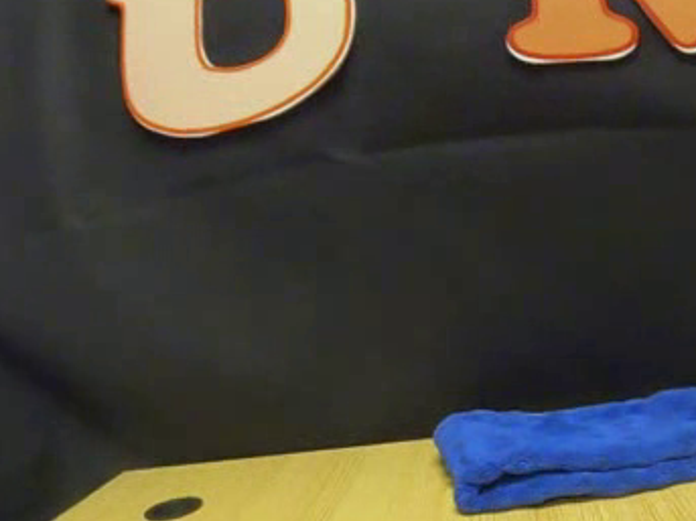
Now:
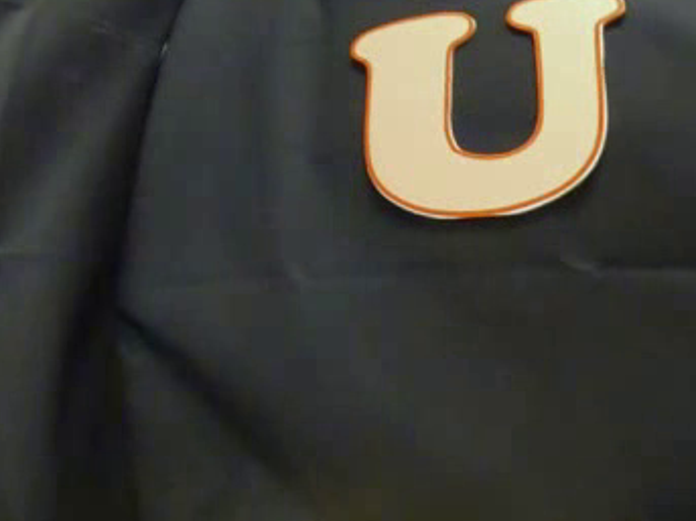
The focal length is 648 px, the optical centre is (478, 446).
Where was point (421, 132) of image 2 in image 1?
[174, 58]
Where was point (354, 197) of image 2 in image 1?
[119, 135]
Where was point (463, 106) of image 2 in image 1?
[213, 25]
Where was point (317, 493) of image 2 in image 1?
[132, 435]
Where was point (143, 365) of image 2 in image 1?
out of view
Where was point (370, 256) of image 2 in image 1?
[140, 188]
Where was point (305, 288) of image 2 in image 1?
[80, 233]
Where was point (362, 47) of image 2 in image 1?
out of view
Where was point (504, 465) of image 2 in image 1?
[297, 376]
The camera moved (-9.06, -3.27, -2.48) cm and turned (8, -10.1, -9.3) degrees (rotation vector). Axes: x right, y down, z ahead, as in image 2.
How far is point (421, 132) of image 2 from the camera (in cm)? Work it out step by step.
Match in image 1: (174, 58)
Lens distortion: too large to triangulate
Estimated depth ~ 66.7 cm
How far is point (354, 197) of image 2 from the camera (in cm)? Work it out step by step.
Match in image 1: (119, 135)
Lens distortion: too large to triangulate
Estimated depth ~ 70.1 cm
